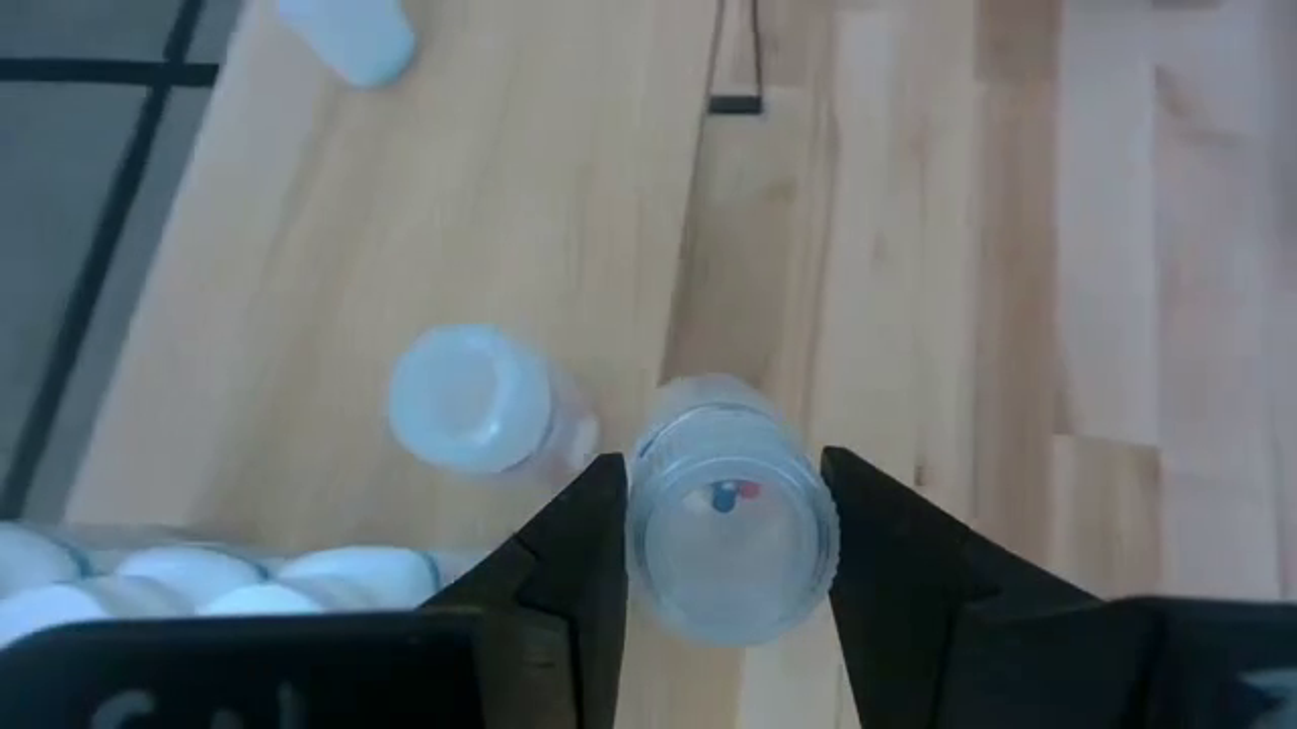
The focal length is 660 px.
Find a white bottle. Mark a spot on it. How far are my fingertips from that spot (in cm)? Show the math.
Where the fingertips would meet: pixel (716, 486), depth ~ 11.0 cm
White bottle: pixel (357, 31), depth ~ 22.1 cm
Forward = object depth - fingertip depth = 22.1 - 11.0 = 11.1 cm
Right of the fingertips ~ -11.1 cm
Down from the fingertips ~ -13.5 cm
Straight-line distance = sqrt(forward**2 + right**2 + down**2) = sqrt(11.1**2 + (-11.1)**2 + (-13.5)**2) = 20.7 cm
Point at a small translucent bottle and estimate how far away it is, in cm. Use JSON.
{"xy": [732, 515], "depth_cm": 9.4}
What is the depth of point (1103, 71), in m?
0.34
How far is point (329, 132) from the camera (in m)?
0.24
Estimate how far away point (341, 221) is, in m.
0.23
